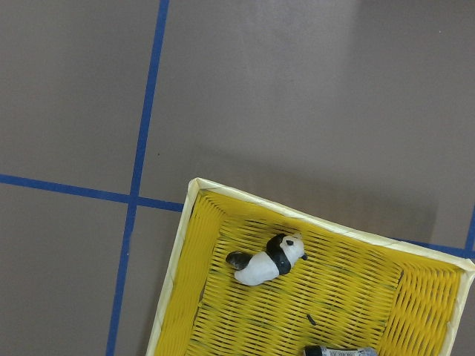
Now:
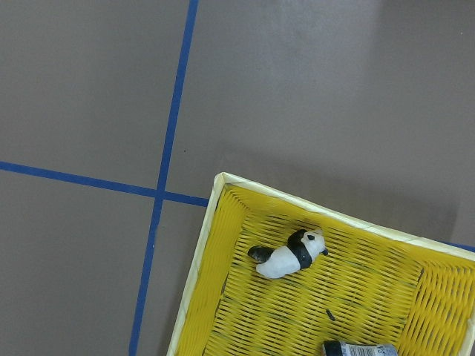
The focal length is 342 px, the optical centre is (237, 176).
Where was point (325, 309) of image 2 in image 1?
[306, 314]
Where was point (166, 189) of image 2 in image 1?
[140, 194]
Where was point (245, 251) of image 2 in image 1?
[223, 257]
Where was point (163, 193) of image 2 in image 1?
[137, 198]
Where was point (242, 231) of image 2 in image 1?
[219, 236]
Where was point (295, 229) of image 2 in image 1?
[274, 233]
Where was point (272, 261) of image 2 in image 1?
[250, 268]
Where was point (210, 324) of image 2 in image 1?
[188, 333]
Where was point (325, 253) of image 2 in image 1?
[304, 258]
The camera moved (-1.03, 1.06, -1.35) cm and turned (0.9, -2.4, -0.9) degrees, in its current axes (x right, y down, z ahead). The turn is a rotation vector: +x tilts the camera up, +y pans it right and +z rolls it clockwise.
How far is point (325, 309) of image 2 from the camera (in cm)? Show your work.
Match in image 1: (306, 314)
Lens distortion: small
Without the rotation = (306, 314) rotated by (-0.9, 2.4, 0.9) degrees = (319, 323)
Disparity in y = 323 − 309 = 14 px
Pixels from centre = 323 − 176 = 147 px
Depth = (focal length × move down − pixels from centre × move ahead) / disparity = (342 × 1.06 − 147 × (-1.35)) / 14 = (362.52 − (-198.45)) / 14 = 560.97 / 14 = 40.1 cm
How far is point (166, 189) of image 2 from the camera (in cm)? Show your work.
Match in image 1: (140, 194)
Lens distortion: small
Without the rotation = (140, 194) rotated by (-0.9, 2.4, 0.9) degrees = (155, 198)
Disparity in x = 155 − 166 = -11 px
Pixels from centre = 155 − 237 = -82 px
Depth = (focal length × move right − pixels from centre × move ahead) / disparity = (342 × (-1.03) − (-82) × (-1.35)) / (-11) = (-352.26 − 110.7) / (-11) = -462.96 / (-11) = 42.1 cm
